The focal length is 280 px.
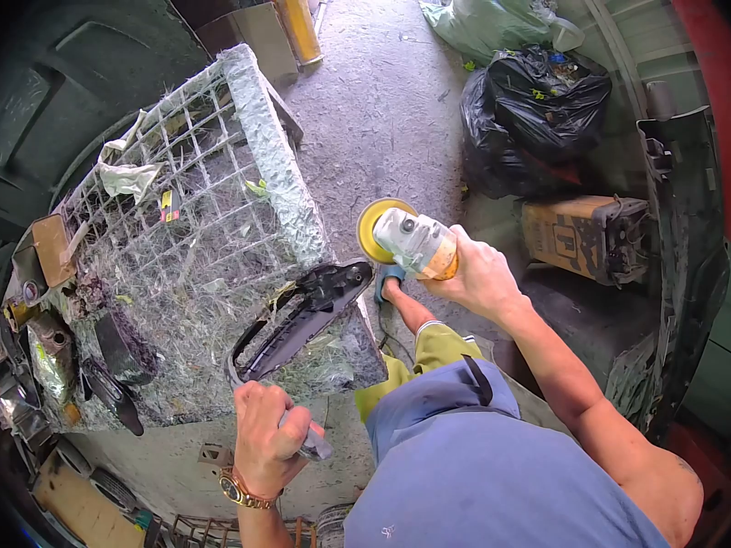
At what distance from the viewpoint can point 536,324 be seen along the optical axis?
0.287 metres

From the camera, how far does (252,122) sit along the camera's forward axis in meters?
0.334

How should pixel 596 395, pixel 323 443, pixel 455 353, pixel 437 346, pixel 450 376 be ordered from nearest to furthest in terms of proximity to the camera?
pixel 323 443 < pixel 596 395 < pixel 450 376 < pixel 455 353 < pixel 437 346

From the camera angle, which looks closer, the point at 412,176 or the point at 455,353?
the point at 455,353

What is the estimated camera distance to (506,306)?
296mm

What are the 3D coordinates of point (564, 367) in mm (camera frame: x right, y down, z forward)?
(249, 118, 272)

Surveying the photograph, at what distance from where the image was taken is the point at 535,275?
131.6 cm

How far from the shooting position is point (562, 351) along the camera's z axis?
0.280 meters

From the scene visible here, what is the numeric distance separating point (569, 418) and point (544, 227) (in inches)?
41.49

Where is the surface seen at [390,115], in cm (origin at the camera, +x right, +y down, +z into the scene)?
(11.0, -71.7, 112.3)

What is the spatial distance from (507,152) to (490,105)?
0.667 ft

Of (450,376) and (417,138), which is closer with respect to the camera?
(450,376)

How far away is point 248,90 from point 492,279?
42.4cm

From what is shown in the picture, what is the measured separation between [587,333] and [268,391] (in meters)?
1.118

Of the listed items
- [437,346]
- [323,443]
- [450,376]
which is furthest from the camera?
[437,346]

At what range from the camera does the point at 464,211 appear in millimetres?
1274

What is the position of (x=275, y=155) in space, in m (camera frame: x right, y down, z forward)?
(-0.126, -0.164, 0.352)

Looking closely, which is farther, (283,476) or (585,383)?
(585,383)

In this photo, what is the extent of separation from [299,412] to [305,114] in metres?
1.216

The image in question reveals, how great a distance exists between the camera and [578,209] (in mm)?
849

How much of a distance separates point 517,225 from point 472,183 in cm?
35.5

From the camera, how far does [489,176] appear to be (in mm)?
1132

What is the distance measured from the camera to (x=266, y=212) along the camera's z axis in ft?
1.248
